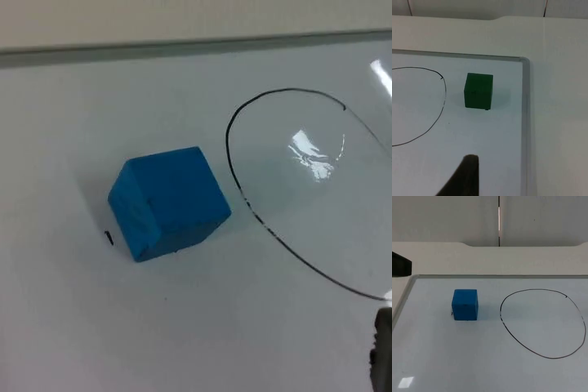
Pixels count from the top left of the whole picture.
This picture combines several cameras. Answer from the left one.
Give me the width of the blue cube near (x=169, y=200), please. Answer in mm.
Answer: I'd put it at 68 mm.
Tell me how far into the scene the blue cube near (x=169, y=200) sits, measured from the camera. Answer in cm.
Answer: Its depth is about 28.1 cm.
